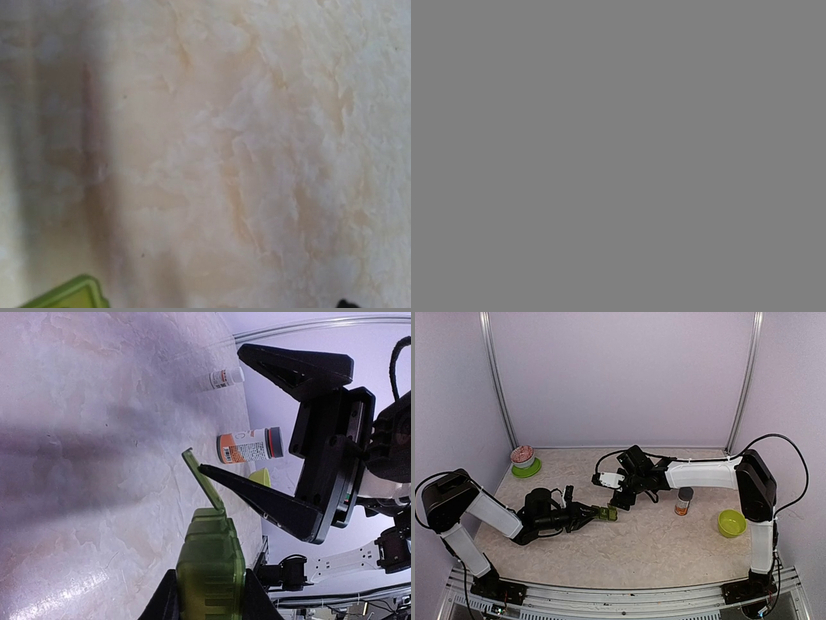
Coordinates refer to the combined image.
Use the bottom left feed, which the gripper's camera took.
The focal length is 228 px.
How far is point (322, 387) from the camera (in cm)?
14.7
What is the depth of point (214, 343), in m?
0.46
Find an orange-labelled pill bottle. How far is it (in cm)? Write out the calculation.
Location: (251, 445)
Edge pixels: (217, 450), (282, 442)
Apparent span = sqrt((282 - 217)**2 + (450 - 442)**2) = 65 px
Real span ~ 10.9 cm
Depth = focal length * real span / apparent span = 228 * 10.9 / 65 = 38.2 cm
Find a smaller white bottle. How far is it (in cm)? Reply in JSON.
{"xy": [224, 377], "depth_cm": 39.0}
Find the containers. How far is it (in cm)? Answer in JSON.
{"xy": [210, 568], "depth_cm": 7.1}
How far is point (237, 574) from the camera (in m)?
0.07
